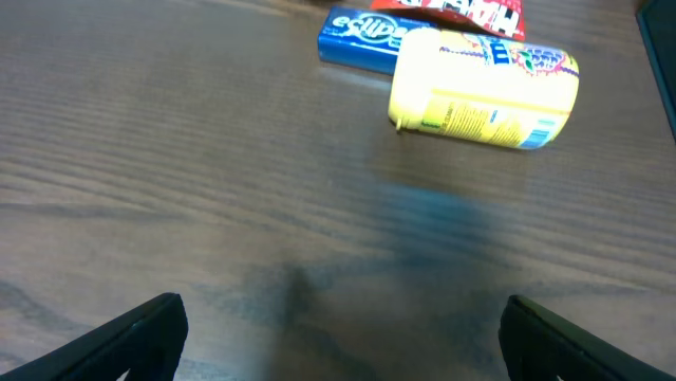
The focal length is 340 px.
Input: Tallying items from right to left across the image, does the blue Oreo pack get tallied before the red packet at [496, 15]?
Output: No
Input: Sorting by position in the frame with the lowest in the image listed first, which of the yellow bottle at [484, 88] or the red packet at [496, 15] comes first?
Output: The yellow bottle
Input: To grab the yellow bottle at [484, 88] from the side while staying clear of the blue Oreo pack, approach from its left or right side, camera's view?
Output: Right
Input: A curtain is lowered over the photo from its top edge. Which of the yellow bottle at [484, 88] or the red packet at [496, 15] gets covered first?
Output: The red packet
Input: Should someone push the red packet at [496, 15] leftward, as the camera sees it, to bring it within the gripper's reach?
Output: Yes
Input: Turned upside down by a half turn, would the image show the yellow bottle at [484, 88] in its left half?
Output: Yes
